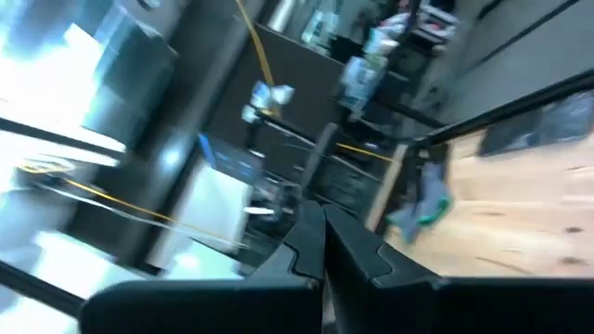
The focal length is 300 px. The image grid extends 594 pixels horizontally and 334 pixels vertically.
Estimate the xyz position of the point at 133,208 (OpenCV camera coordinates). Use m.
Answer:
(-1.851, 0.456, 3.400)

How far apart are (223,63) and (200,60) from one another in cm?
26.6

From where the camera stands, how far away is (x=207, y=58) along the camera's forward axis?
11.641ft

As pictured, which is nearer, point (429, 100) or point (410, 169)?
point (410, 169)

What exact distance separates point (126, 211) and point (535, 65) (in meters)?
3.858

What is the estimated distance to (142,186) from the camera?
134.76 inches

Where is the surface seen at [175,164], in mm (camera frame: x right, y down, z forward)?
(-1381, -38, 3444)

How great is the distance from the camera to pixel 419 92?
333.3 centimetres

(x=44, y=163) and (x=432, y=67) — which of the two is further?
(x=432, y=67)

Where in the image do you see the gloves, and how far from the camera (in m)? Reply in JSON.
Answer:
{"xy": [422, 199], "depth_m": 0.644}

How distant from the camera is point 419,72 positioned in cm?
334.2

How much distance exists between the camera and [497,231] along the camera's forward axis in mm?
398

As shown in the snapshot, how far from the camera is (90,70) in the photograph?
8.073ft

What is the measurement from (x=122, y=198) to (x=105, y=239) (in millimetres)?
502

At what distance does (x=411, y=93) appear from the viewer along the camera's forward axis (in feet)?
10.956

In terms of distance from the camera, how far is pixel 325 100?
338.3 cm

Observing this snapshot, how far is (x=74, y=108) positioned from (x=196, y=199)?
60.81 inches

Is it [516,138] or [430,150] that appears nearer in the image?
[516,138]
